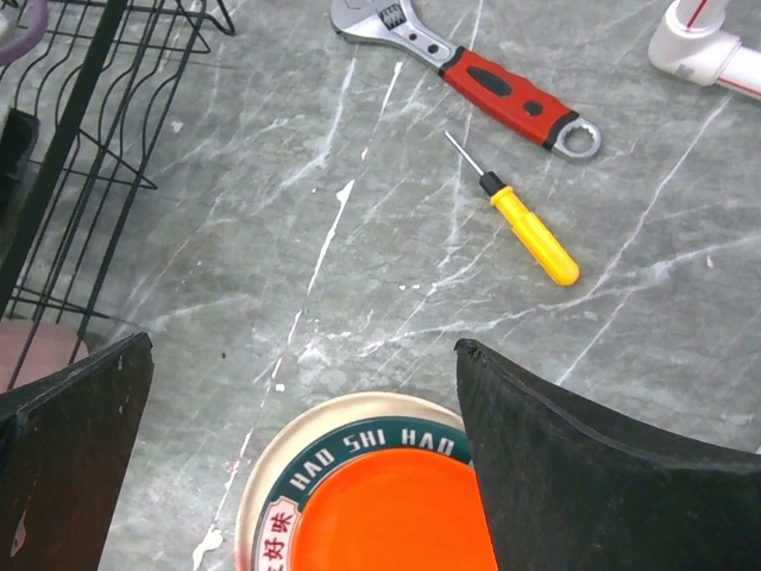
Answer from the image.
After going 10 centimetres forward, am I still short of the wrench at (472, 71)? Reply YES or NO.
YES
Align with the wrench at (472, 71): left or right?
right
